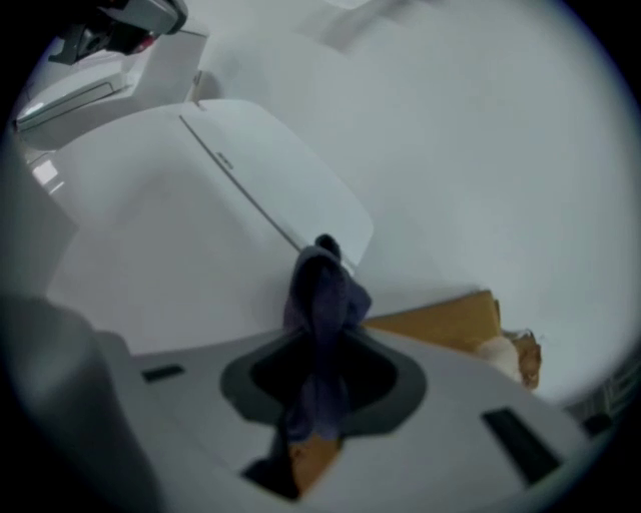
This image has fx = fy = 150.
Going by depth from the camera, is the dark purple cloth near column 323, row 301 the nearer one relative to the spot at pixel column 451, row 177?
Yep.
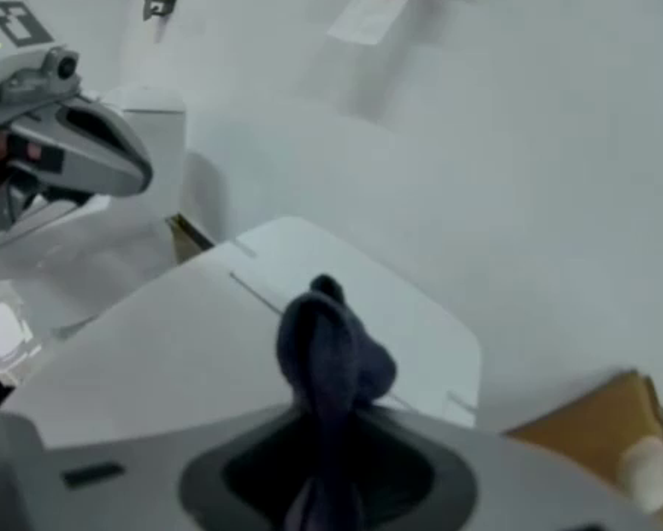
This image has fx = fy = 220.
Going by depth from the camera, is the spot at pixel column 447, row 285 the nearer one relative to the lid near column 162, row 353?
Nope.
